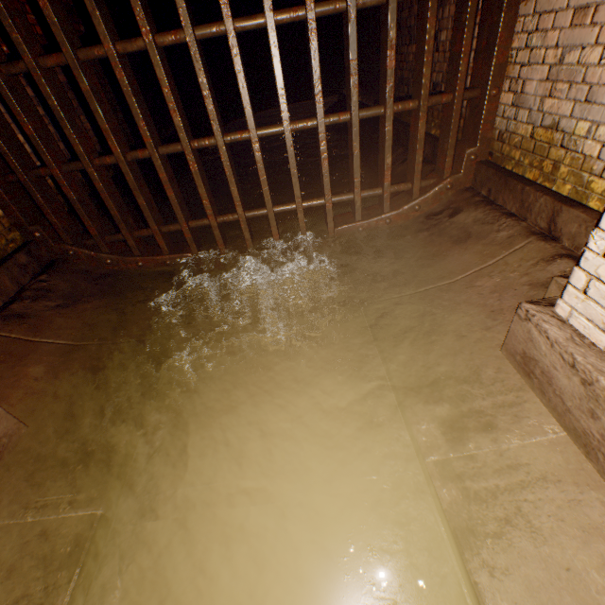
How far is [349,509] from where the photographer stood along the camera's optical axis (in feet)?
4.90

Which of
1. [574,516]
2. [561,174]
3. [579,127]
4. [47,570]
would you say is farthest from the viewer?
[561,174]

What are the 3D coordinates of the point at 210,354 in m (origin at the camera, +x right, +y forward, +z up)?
(-0.74, 2.44, -0.42)

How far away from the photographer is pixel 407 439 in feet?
5.61

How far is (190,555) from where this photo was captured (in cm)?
144

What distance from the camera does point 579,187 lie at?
6.64 ft

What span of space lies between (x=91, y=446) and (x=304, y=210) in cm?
365

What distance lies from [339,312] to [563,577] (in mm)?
1870

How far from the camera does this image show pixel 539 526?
4.03 ft

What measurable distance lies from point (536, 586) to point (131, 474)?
1.98 metres

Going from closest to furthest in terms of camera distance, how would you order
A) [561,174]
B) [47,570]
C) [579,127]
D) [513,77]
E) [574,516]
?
[574,516]
[47,570]
[579,127]
[561,174]
[513,77]

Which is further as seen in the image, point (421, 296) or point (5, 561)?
point (421, 296)

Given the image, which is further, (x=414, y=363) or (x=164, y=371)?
(x=164, y=371)

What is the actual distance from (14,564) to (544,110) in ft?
13.4

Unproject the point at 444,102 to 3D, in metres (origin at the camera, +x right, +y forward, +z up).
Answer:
(1.26, 2.69, 1.78)

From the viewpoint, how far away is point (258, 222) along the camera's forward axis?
432 centimetres

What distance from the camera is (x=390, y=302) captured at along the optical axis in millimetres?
2410

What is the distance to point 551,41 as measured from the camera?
2.04 meters

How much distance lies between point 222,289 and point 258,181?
3481mm

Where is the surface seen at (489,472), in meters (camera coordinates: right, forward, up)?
(0.87, 1.41, -0.79)

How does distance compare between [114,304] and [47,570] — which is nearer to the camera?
[47,570]

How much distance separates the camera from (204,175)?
2979mm

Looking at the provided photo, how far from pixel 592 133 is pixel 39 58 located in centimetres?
389
